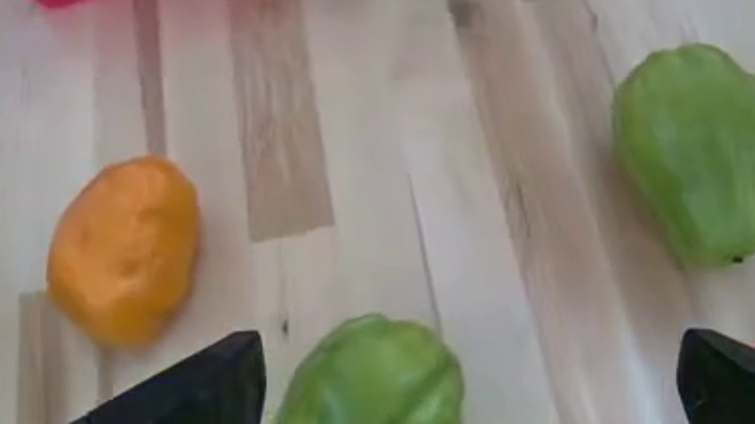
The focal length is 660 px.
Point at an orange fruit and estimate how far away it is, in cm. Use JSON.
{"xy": [124, 247], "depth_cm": 29.7}
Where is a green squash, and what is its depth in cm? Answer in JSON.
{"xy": [697, 136], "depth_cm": 28.8}
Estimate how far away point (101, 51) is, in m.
0.409
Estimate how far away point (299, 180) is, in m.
0.360
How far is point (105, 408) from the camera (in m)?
0.076
